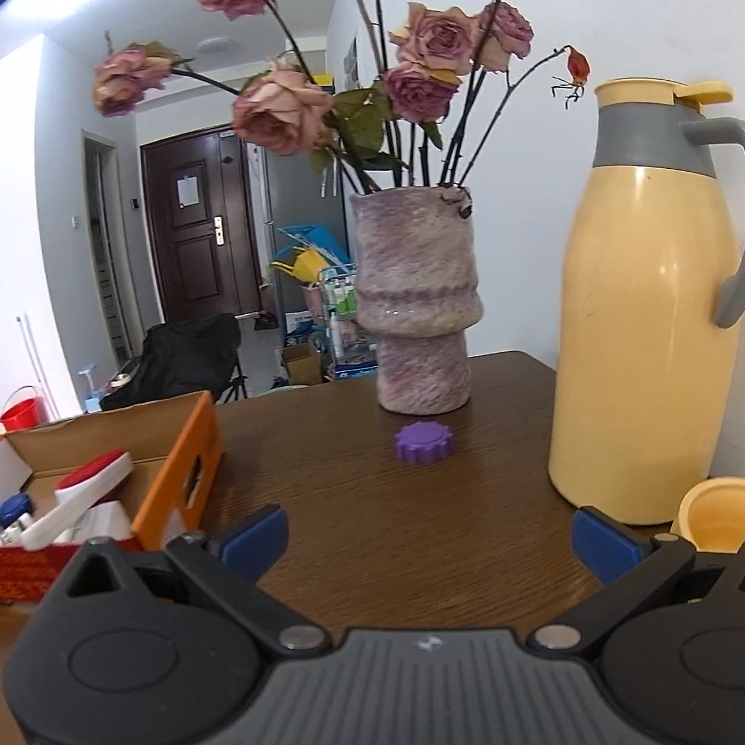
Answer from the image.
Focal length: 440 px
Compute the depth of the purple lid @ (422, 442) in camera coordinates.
approximately 0.402 metres

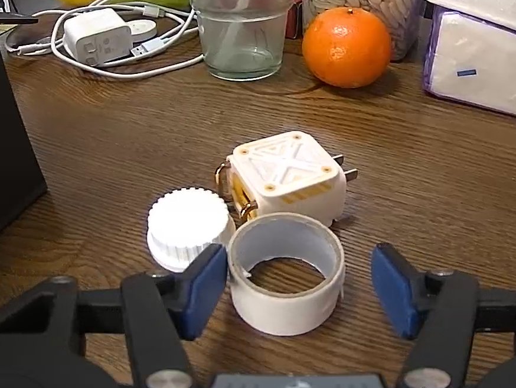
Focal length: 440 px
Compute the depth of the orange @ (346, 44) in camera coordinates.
approximately 0.299 metres

